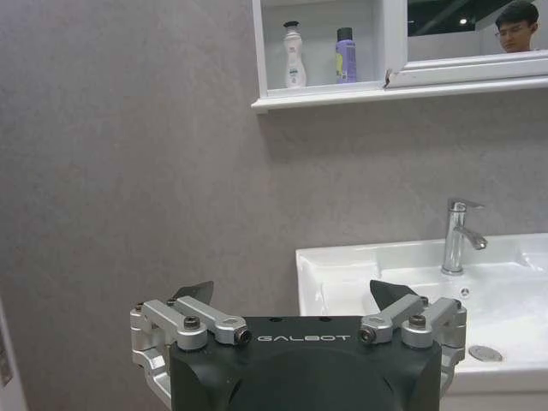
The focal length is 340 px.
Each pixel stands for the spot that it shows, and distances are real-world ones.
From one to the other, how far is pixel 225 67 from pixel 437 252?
0.178 m

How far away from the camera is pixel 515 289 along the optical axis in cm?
19.5

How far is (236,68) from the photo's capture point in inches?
7.95

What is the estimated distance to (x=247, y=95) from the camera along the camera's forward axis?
20.4cm

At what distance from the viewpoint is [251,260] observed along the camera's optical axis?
0.728 ft

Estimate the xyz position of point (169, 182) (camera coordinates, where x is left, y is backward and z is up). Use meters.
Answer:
(0.069, -0.218, 0.017)

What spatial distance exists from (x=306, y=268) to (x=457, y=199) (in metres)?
0.101

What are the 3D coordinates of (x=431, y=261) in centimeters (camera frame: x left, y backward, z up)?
(-10.3, -22.0, -3.4)

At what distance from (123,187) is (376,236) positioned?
0.168 metres

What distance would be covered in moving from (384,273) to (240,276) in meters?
0.093

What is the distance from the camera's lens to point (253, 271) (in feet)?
0.727

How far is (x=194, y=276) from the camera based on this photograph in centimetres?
22.5

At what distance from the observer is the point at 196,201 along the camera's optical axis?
0.220 meters

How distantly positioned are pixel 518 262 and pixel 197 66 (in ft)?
0.775

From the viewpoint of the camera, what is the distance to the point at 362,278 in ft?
0.674

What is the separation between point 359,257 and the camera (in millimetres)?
219

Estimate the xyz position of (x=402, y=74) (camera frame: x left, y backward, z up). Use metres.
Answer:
(-0.069, -0.182, 0.073)
